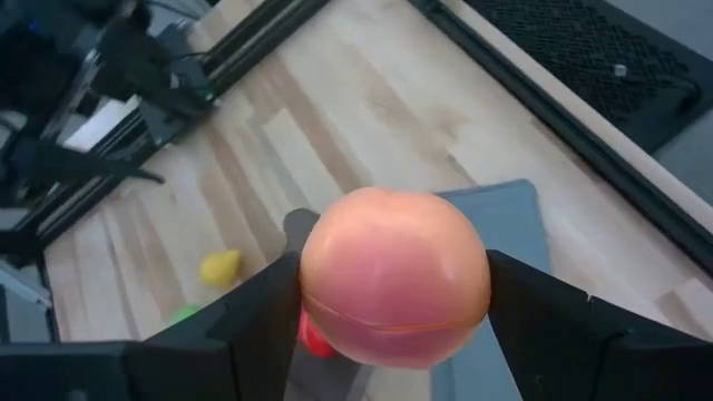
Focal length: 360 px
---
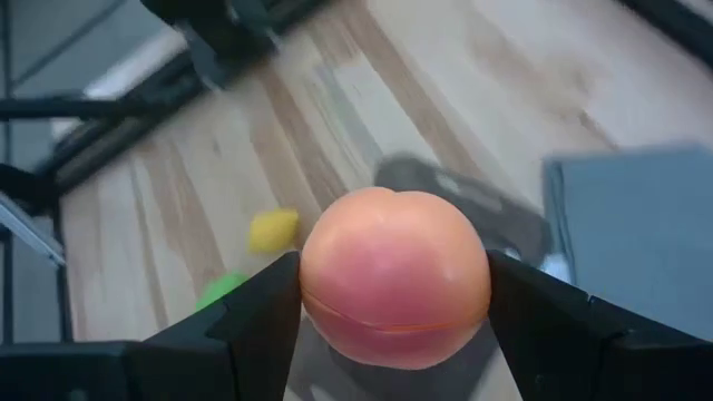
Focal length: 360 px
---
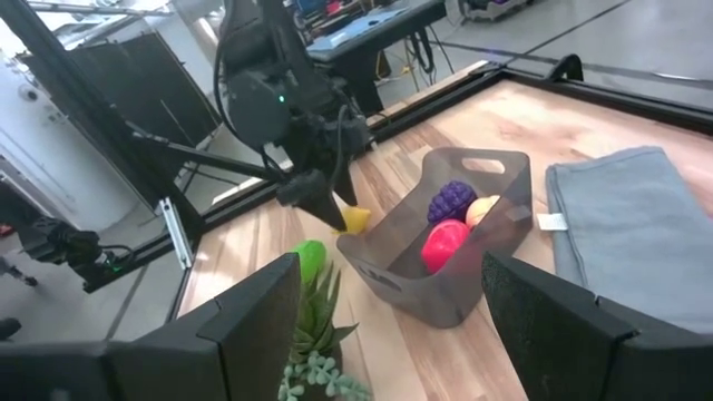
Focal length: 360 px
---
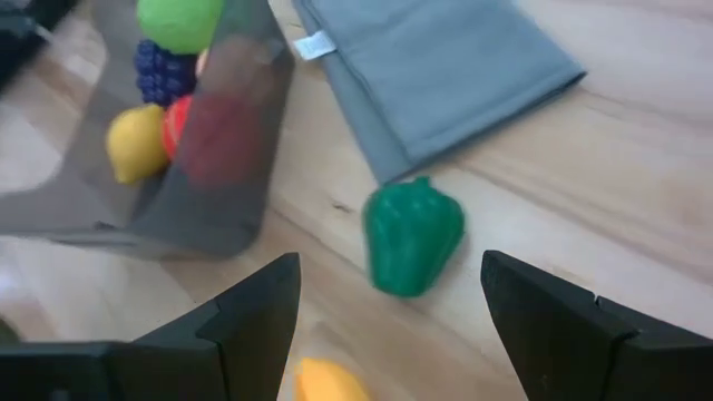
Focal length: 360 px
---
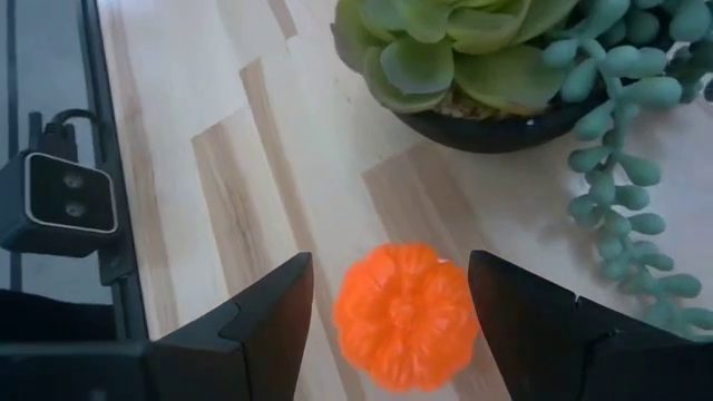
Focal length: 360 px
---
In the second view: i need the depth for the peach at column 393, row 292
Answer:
I'd estimate 8.2 cm.
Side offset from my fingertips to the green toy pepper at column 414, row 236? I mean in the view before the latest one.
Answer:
Probably 1.4 cm right.
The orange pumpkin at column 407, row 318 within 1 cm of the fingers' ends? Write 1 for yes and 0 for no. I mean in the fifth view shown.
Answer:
0
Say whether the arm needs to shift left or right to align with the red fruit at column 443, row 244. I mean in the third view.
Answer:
Right.
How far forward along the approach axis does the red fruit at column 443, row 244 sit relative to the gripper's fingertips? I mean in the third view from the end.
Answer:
It's 23.4 cm.
